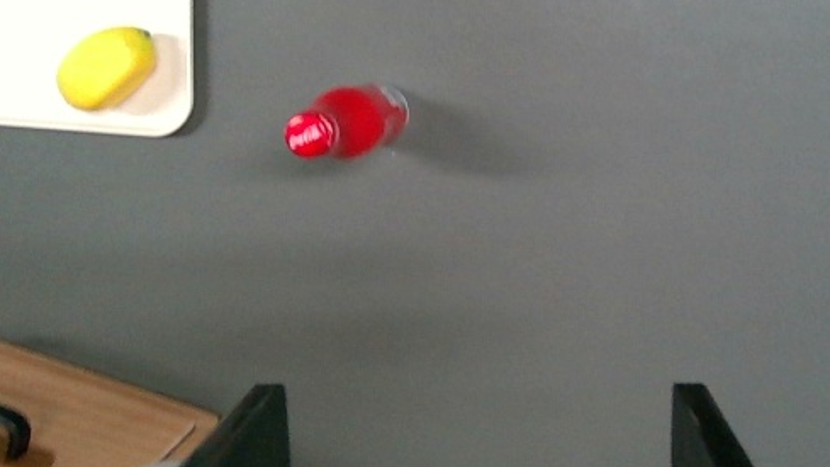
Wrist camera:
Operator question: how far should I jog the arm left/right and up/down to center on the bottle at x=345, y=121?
Left by 100 mm; up by 50 mm
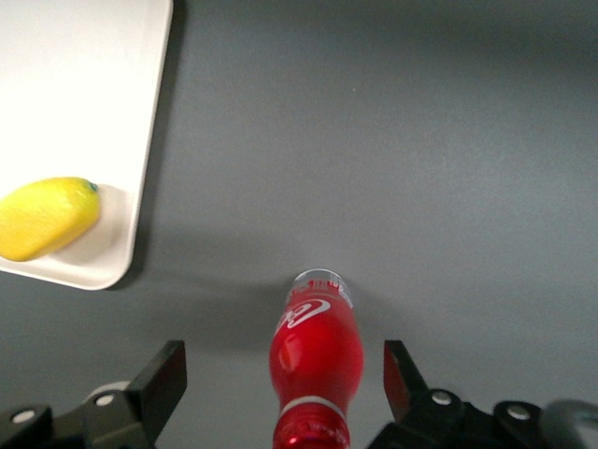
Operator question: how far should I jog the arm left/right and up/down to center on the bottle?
Right by 16 mm; down by 8 mm
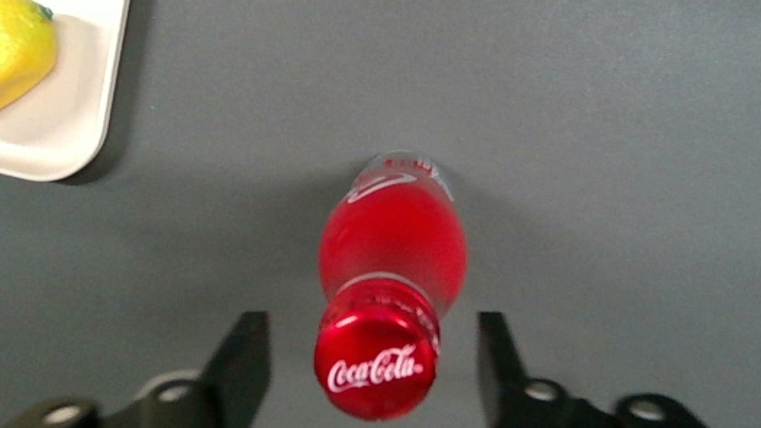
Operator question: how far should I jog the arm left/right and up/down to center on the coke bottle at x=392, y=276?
Right by 8 mm; up by 23 mm
